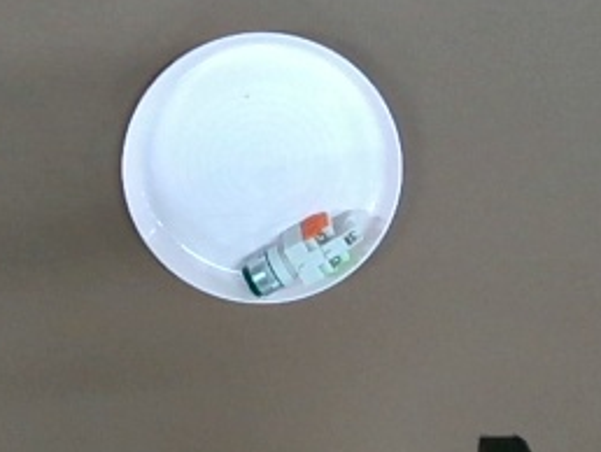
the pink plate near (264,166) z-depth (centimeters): 60.8
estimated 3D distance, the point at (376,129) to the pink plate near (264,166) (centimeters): 7.9
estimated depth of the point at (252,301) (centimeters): 62.1
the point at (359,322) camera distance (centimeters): 65.0
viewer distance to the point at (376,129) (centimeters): 59.9
